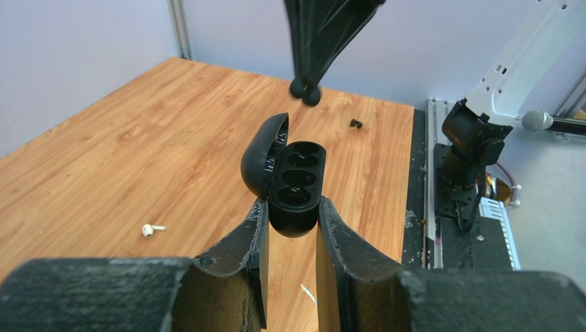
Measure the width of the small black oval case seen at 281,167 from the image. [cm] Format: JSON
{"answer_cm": 4.0}
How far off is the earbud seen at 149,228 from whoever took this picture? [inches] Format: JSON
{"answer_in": 16.9}
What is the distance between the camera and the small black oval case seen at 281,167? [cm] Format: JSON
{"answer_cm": 14.2}
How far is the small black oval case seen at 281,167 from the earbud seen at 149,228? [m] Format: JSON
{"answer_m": 0.365}
